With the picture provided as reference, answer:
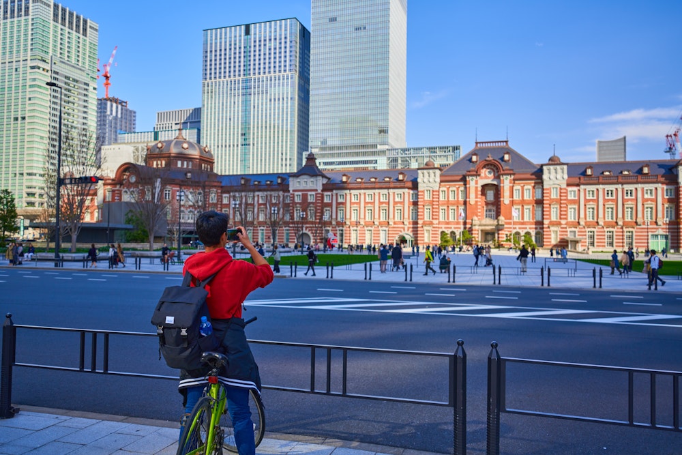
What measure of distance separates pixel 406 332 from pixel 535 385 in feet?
12.3

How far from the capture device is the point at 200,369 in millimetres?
3514

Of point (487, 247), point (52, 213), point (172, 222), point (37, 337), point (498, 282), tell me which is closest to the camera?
point (37, 337)

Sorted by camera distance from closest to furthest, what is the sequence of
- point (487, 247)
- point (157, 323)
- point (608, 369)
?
1. point (157, 323)
2. point (608, 369)
3. point (487, 247)

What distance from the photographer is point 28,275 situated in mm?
24719

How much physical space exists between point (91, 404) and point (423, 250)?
6892 centimetres

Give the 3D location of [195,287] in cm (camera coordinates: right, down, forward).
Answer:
(-99, 41, 331)

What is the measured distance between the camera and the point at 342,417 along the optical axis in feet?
18.1

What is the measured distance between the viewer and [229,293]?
353cm

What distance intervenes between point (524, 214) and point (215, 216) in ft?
246

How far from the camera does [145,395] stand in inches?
247

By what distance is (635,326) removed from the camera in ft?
37.2

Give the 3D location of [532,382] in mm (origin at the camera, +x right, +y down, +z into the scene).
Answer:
(2625, 2124, 6715)

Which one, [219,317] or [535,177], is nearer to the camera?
[219,317]

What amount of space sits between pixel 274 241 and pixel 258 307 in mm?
39660

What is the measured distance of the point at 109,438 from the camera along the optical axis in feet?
15.1

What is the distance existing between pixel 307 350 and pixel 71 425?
4.25m

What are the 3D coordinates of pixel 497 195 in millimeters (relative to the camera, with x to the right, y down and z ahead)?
(23909, -4896, 74750)

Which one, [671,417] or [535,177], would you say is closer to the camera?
[671,417]

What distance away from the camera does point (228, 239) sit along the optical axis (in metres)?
4.02

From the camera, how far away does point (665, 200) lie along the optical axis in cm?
6812

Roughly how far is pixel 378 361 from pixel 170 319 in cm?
526

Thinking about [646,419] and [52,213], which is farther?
[52,213]
